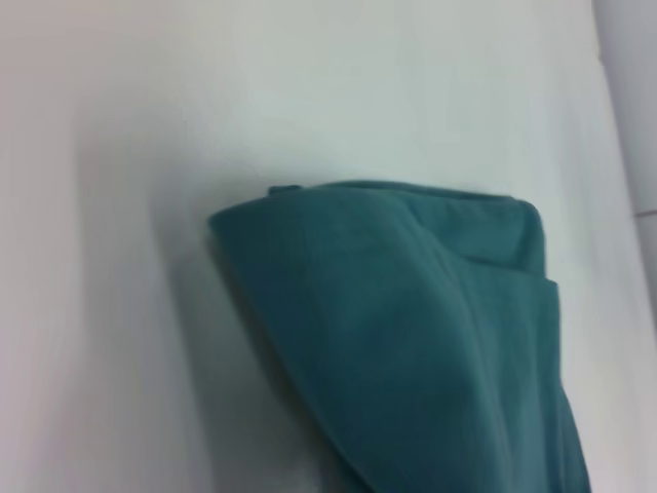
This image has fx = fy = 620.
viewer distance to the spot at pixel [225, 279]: 204 millimetres.
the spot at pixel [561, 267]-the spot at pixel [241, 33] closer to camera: The spot at pixel [241, 33].
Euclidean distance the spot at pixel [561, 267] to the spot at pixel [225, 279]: 363 millimetres.
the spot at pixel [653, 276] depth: 785 millimetres.
